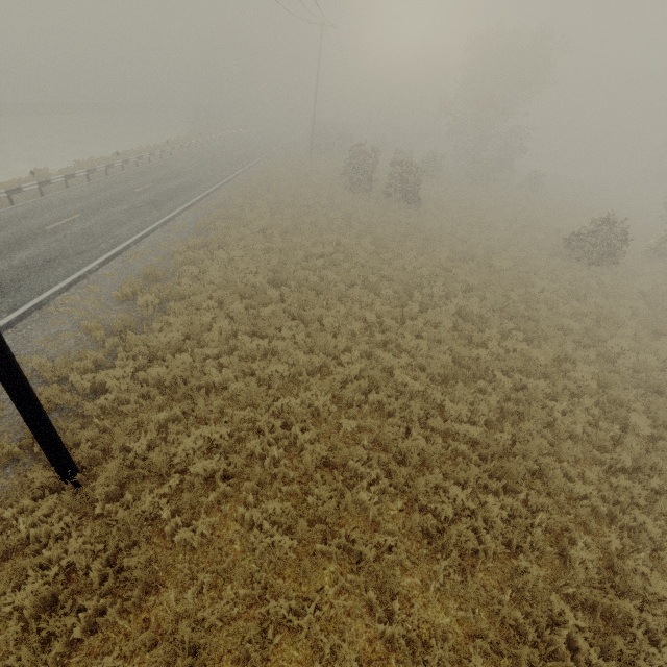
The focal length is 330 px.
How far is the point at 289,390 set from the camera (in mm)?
9047

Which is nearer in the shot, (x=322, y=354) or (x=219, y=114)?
(x=322, y=354)

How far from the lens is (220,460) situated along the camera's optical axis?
6770mm

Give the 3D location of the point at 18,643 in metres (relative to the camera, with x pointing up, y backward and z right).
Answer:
(-4.22, -4.54, -4.29)

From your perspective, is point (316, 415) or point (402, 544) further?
point (316, 415)

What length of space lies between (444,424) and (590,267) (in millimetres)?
16312

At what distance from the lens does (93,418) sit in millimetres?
7637

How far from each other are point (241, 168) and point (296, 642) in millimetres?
33249

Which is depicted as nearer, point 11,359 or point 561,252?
point 11,359

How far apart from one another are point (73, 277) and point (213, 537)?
11.0m

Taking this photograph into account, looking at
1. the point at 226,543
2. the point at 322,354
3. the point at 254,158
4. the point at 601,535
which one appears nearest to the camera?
the point at 226,543

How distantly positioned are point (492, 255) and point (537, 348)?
9.62m

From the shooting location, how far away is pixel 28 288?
36.1 feet

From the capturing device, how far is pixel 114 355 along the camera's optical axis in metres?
9.20

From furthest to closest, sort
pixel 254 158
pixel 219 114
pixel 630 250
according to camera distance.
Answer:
pixel 219 114
pixel 254 158
pixel 630 250

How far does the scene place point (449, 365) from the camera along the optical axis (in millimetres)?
10062

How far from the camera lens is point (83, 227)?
50.4ft

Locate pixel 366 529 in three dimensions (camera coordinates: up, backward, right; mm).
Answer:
(-3718, -6312, 621)

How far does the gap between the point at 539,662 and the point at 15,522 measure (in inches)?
329

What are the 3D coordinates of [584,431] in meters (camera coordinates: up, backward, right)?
(-2.60, -8.79, 6.61)

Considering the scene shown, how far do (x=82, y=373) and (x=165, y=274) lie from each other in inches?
223
